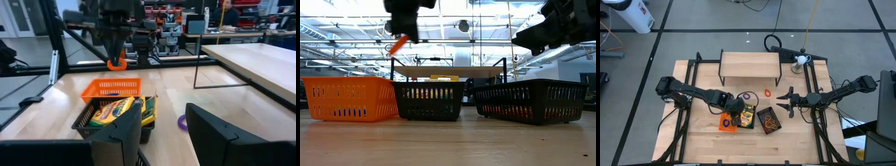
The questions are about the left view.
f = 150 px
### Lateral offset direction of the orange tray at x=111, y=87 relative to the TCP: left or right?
Left!

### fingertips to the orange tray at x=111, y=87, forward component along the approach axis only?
34.5 cm forward.

